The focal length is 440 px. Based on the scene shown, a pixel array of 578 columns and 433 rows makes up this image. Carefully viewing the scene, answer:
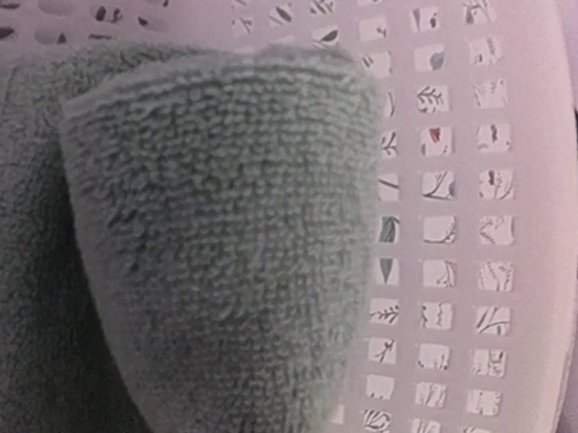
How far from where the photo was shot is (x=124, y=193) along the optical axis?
0.06 meters

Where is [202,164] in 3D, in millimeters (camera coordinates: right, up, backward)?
(-13, 8, -65)

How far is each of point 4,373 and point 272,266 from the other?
0.07 metres

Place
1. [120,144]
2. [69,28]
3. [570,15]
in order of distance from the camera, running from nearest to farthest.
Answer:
[120,144] < [69,28] < [570,15]

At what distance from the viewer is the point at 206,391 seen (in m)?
0.07

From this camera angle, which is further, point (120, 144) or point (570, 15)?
point (570, 15)

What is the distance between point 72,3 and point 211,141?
0.08 metres

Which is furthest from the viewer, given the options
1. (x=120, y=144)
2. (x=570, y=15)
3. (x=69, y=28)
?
(x=570, y=15)

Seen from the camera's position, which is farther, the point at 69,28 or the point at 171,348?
the point at 69,28

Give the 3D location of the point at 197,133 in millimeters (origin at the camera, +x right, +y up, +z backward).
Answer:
(-14, 13, -65)

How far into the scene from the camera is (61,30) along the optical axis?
4.15 inches

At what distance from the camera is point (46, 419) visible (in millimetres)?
84

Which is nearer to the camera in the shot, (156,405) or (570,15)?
(156,405)

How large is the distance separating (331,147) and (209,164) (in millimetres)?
20

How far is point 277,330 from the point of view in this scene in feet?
0.22

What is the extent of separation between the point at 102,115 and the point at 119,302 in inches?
1.20

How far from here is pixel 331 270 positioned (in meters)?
0.07

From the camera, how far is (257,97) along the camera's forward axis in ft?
0.22

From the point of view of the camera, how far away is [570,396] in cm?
74.1

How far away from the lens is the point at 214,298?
0.07 metres

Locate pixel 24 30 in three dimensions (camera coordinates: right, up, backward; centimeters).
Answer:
(-7.2, 5.3, -9.8)
